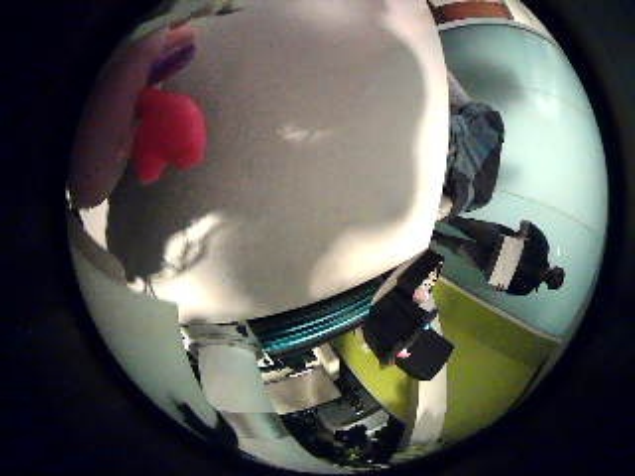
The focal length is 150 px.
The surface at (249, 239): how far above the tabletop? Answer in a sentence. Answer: Its height is 0.000 m.
